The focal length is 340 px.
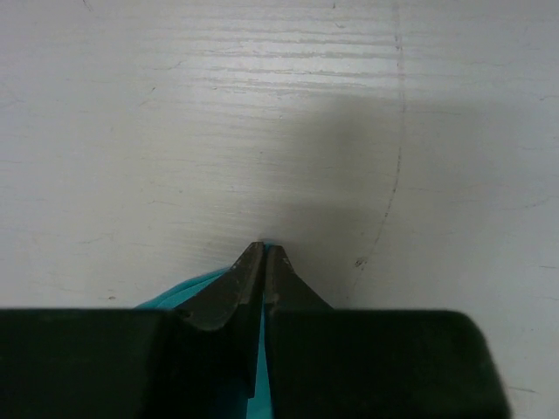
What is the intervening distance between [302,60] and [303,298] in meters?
0.088

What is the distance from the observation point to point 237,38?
0.127 m

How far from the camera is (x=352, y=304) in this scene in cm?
15.1

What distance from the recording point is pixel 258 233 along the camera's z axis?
0.147 m

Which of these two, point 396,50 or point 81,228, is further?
point 81,228

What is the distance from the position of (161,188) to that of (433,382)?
137 millimetres

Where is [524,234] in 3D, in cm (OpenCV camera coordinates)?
(9.6, 0.8, 13.3)

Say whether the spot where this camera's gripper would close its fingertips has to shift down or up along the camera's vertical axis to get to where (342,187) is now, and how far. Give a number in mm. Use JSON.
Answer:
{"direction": "up", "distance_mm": 28}

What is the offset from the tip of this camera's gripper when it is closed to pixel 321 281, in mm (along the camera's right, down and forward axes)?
(25, 13, 1)

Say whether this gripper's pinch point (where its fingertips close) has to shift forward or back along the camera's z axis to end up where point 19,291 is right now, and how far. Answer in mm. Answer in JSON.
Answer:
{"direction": "forward", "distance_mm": 25}

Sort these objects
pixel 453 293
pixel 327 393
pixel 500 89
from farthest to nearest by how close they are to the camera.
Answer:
1. pixel 453 293
2. pixel 500 89
3. pixel 327 393

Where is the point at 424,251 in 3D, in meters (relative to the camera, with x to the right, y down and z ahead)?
(0.059, 0.015, 0.140)

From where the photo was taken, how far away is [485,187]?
130 mm

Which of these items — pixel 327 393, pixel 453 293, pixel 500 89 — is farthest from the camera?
pixel 453 293

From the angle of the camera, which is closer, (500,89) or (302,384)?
(302,384)

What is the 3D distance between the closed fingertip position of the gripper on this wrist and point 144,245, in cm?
5.6

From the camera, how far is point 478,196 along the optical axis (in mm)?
132

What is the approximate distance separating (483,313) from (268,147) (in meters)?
0.115

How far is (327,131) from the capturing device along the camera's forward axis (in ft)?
0.433

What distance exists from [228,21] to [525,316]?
0.553ft

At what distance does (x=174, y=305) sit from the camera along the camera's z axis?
157 millimetres

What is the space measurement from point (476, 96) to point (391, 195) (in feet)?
0.150

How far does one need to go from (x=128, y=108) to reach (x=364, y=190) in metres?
0.102

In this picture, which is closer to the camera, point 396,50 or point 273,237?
point 396,50

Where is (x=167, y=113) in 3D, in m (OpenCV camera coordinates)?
(-0.046, -0.041, 0.138)

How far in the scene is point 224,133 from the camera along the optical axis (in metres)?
0.137

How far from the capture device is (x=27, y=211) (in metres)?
0.160
